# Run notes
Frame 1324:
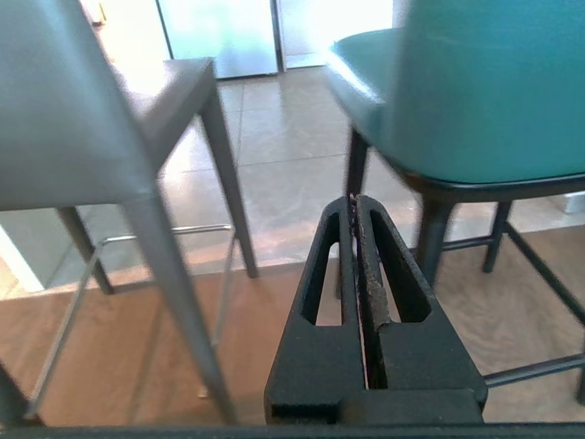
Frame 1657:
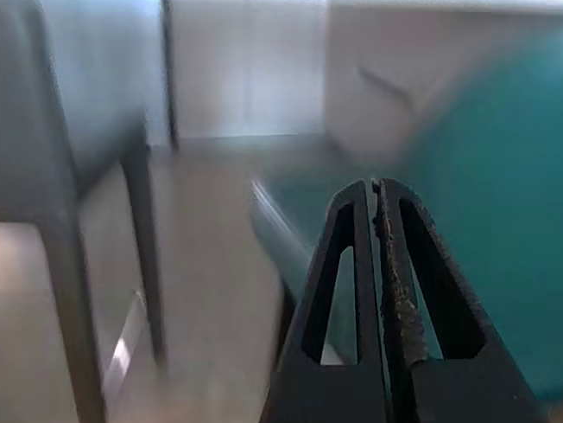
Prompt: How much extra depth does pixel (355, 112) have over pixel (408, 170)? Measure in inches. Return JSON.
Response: {"answer_in": 76.6}

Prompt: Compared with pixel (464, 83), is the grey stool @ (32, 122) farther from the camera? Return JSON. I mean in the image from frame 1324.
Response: {"answer": true}

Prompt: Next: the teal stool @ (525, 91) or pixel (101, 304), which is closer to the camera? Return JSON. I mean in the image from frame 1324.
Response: {"answer": "teal stool @ (525, 91)"}

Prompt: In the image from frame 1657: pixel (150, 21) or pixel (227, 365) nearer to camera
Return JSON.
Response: {"answer": "pixel (227, 365)"}

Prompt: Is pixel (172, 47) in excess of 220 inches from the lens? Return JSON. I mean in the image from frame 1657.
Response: {"answer": false}

